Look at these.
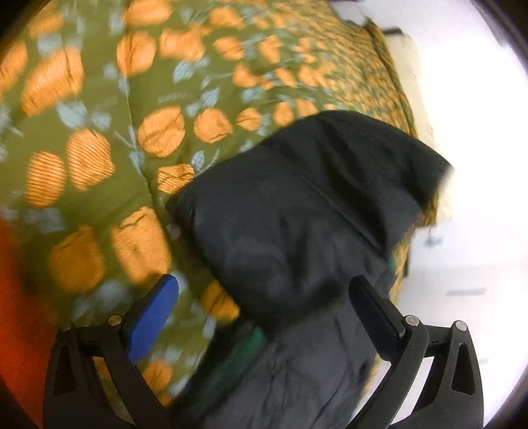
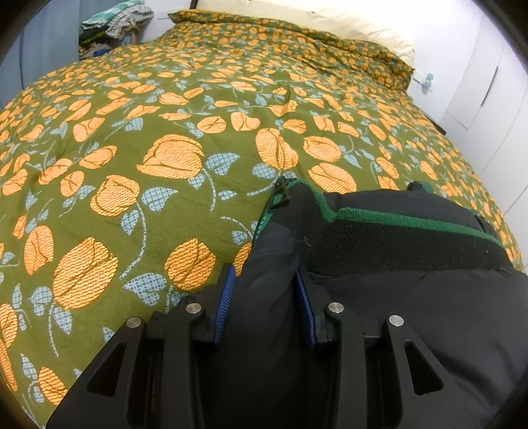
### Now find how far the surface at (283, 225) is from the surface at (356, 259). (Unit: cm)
4.7 cm

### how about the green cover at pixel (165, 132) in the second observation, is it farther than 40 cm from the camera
no

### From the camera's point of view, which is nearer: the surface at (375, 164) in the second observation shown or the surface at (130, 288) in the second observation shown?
the surface at (130, 288) in the second observation shown

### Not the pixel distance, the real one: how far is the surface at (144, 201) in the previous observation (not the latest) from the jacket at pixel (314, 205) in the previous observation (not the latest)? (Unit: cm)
12.1 cm

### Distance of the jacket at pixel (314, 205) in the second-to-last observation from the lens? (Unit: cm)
15.0 cm

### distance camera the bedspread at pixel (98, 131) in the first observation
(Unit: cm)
8.5 cm

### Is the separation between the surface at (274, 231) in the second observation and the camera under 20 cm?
yes

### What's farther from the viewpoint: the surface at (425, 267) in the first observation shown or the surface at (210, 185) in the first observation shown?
the surface at (425, 267) in the first observation shown

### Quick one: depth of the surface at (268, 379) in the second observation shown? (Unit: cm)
6.5 cm

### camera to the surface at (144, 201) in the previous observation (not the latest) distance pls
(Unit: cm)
11.9 cm

